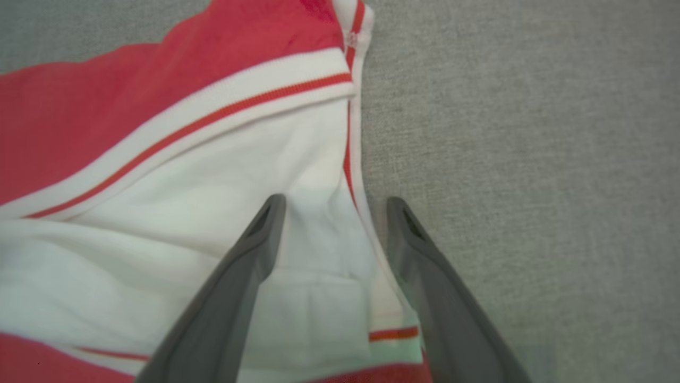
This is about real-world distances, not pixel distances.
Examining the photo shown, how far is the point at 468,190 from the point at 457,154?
0.047 ft

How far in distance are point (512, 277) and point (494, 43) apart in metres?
0.094

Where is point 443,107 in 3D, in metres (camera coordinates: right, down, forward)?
(0.042, -0.032, 0.102)

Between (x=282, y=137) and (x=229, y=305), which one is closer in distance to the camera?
(x=229, y=305)

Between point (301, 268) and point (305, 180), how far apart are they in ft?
0.108

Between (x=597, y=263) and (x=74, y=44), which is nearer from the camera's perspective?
(x=597, y=263)

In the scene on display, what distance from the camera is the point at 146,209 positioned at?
3.85 inches

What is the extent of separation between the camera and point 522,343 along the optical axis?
94 millimetres

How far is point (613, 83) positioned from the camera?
0.101 meters

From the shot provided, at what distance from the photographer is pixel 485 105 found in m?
0.102

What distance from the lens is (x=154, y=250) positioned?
9.7cm

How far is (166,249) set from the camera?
9.7 cm

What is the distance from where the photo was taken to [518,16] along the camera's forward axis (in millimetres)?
106

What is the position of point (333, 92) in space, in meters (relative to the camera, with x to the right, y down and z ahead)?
(-0.002, -0.033, 0.091)

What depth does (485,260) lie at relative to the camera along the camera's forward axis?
0.097 meters

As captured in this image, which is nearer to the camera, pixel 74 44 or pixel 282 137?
pixel 282 137

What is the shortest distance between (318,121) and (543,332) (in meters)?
0.116

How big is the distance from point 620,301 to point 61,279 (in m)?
0.217

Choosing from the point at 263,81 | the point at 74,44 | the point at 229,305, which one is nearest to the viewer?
the point at 229,305

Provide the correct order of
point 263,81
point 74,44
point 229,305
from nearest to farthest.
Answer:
point 229,305, point 263,81, point 74,44

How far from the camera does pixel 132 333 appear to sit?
0.306ft

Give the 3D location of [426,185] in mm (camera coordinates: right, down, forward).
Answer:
(34, -1, 100)

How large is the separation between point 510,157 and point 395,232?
5.6 centimetres
